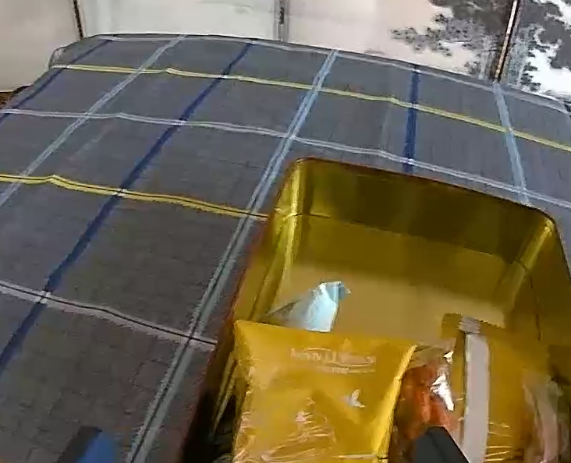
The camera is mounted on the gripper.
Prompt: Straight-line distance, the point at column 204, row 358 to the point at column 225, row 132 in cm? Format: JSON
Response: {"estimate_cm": 23}

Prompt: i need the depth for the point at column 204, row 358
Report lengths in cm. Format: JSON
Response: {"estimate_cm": 25}

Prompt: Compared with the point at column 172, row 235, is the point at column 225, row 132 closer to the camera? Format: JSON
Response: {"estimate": false}

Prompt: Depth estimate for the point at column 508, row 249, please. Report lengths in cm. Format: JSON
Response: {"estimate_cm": 31}

